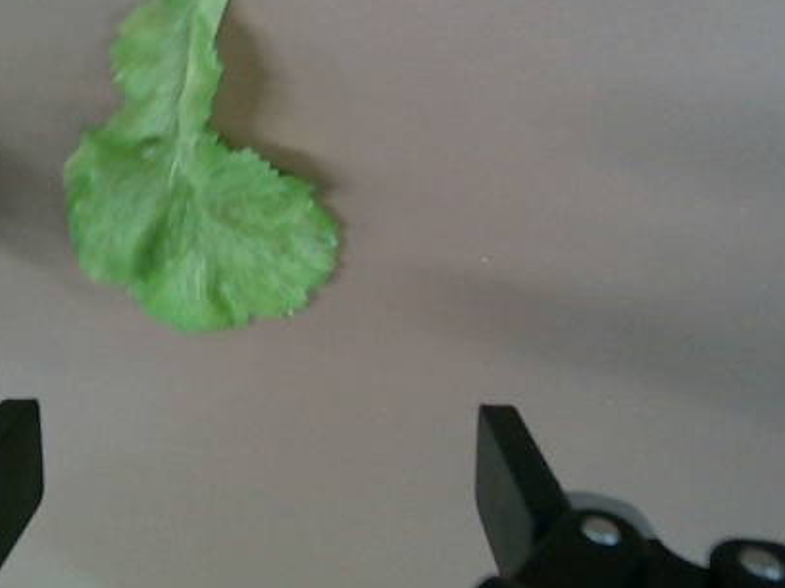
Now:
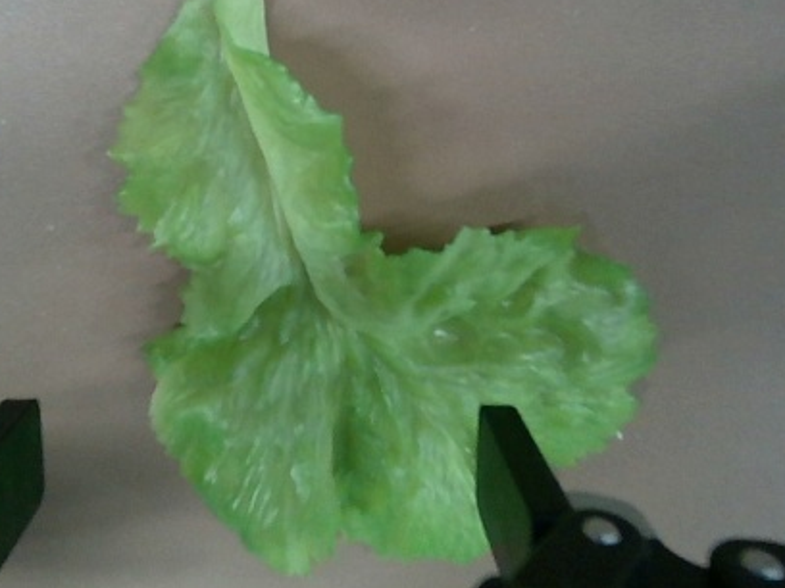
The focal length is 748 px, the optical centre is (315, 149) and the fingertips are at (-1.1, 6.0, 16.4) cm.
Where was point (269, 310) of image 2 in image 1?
[151, 142]
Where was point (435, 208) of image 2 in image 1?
[256, 141]
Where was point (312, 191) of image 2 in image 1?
[196, 95]
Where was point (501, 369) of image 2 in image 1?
[247, 241]
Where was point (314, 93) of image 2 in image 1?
[222, 51]
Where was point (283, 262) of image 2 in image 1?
[171, 122]
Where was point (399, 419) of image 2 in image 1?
[184, 237]
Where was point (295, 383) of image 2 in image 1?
[143, 186]
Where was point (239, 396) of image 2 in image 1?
[112, 176]
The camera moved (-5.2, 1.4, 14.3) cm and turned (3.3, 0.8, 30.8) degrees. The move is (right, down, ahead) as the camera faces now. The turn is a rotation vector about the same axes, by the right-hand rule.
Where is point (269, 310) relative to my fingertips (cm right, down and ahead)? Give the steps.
In image 1: (151, 142)
Lens distortion: small
Corrected for the turn = (151, 142) rotated by (-3.3, -0.8, -30.8) degrees = (171, 272)
Parallax in x = 171 - 269 = -98 px
Pixels from centre = 171 - 315 = -144 px
Depth = (focal length × move right - pixels from centre × move ahead) / parallax = (748 × (-5.2) - (-144) × 14.3) / (-98) = (-3889.6 - (-2059.2)) / (-98) = -1830.4 / (-98) = 18.7 cm
Right of the camera = (x - centre x) × depth / focal length = (269 - 315) × 18.7 / 748 = -1.1 cm
Down from the camera = (y - centre y) × depth / focal length = (310 - 149) × 18.7 / 748 = 4.0 cm
From the fingertips = (right, down, depth) - fingertips = (-1.1, 4.0, 18.7) - (-1.1, 6.0, 16.4) = (0.0, -2.0, 2.3) cm
Would closing now pinch that exact spot? no
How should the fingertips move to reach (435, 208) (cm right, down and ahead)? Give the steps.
In image 1: (256, 141)
Lens distortion: small
Corrected for the turn = (256, 141) rotated by (-3.3, -0.8, -30.8) degrees = (261, 216)
Parallax in x = 261 - 435 = -174 px
Pixels from centre = 261 - 315 = -54 px
Depth = (focal length × move right - pixels from centre × move ahead) / parallax = (748 × (-5.2) - (-54) × 14.3) / (-174) = (-3889.6 - (-772.2)) / (-174) = -3117.4 / (-174) = 17.9 cm
Right of the camera = (x - centre x) × depth / focal length = (435 - 315) × 17.9 / 748 = 2.9 cm
Down from the camera = (y - centre y) × depth / focal length = (208 - 149) × 17.9 / 748 = 1.4 cm
From the fingertips = (right, down, depth) - fingertips = (2.9, 1.4, 17.9) - (-1.1, 6.0, 16.4) = (4.0, -4.6, 1.5) cm
Would closing now pinch that exact spot? no
